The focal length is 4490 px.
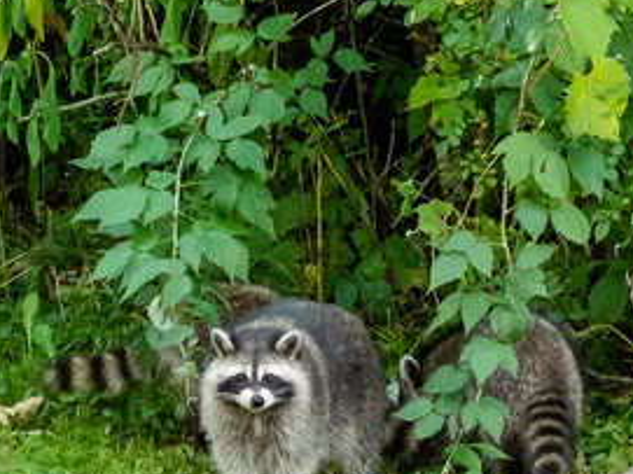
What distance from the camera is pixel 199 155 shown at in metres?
12.6

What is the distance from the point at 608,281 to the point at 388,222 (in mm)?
1609

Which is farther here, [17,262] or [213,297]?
[17,262]

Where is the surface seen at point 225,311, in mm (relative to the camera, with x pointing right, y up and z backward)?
(-289, -237, -14219)

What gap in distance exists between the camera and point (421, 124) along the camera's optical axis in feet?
48.9

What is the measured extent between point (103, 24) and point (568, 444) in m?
2.00

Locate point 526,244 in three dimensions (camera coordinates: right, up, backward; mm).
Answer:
(576, -19, -12296)

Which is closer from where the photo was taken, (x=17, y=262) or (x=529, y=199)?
(x=529, y=199)

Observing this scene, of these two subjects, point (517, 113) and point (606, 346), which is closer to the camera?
point (517, 113)

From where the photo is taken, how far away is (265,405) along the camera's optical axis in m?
12.7

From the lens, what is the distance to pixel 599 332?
14.8m

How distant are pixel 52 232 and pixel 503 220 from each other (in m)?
3.78

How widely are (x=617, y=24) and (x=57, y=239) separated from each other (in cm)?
484

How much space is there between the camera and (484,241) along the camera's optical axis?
1210 centimetres

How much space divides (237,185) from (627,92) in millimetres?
2238

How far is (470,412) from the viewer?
12.3 m

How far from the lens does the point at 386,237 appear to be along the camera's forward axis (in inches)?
624

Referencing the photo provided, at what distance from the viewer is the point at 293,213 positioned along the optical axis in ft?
49.0

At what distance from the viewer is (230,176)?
501 inches

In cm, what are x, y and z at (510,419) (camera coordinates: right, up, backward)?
(57, -54, -1326)

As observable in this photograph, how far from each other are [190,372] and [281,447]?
1.26 ft
